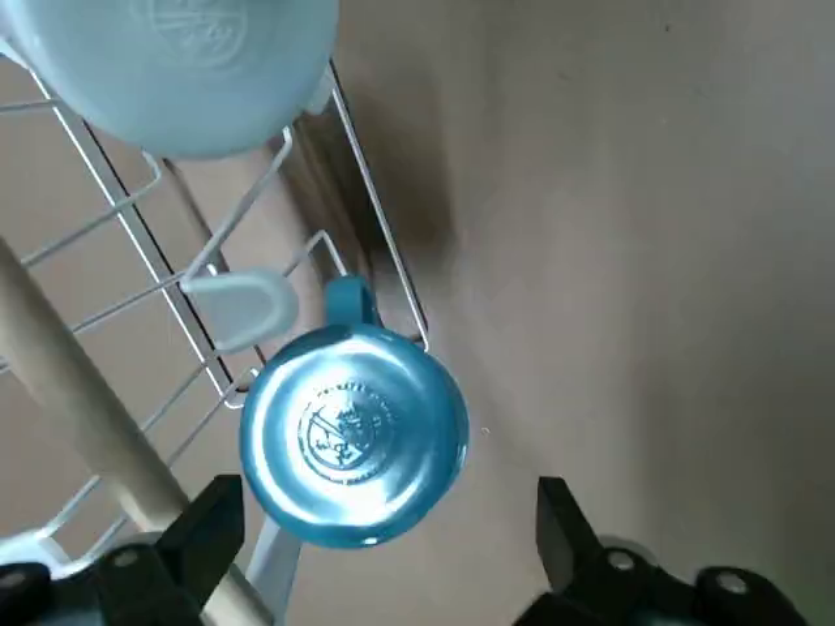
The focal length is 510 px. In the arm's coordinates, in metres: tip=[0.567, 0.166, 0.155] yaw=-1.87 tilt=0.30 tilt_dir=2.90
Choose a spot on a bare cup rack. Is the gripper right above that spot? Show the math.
Bare cup rack: at (42, 351)
Spot straight below the gripper: (393, 484)
Gap right in the image ≈ -0.075 m
Gap up in the image ≈ 0.059 m
Image right, in the arm's axes = (cos(yaw), sin(yaw)) = (cos(-1.87), sin(-1.87)) = (-0.295, -0.956)
Image up, in the arm's axes = (-sin(yaw), cos(yaw)) = (0.956, -0.295)
Move = gap right × image right + gap up × image up = -0.075 × (-0.295, -0.956) + 0.059 × (0.956, -0.295) = (0.079, 0.054) m
Target = tip + move = (0.567, 0.166) + (0.079, 0.054) = (0.646, 0.220) m
Length of the move = √(0.079² + 0.054²) = 0.096 m
Lined up (within 0.02 m)? 0.096 ≥ 0.02, so no
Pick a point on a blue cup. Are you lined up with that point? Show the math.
Blue cup: at (355, 424)
Spot straight below the gripper: (393, 484)
Gap right in the image ≈ -0.010 m
Gap up in the image ≈ 0.022 m
Image right, in the arm's axes = (cos(yaw), sin(yaw)) = (cos(-1.87), sin(-1.87)) = (-0.295, -0.956)
Image up, in the arm's axes = (-sin(yaw), cos(yaw)) = (0.956, -0.295)
Move = gap right × image right + gap up × image up = -0.010 × (-0.295, -0.956) + 0.022 × (0.956, -0.295) = (0.024, 0.003) m
Target = tip + move = (0.567, 0.166) + (0.024, 0.003) = (0.591, 0.169) m
Length of the move = √(0.024² + 0.003²) = 0.024 m
Lined up (within 0.02 m)? 0.024 ≥ 0.02, so no
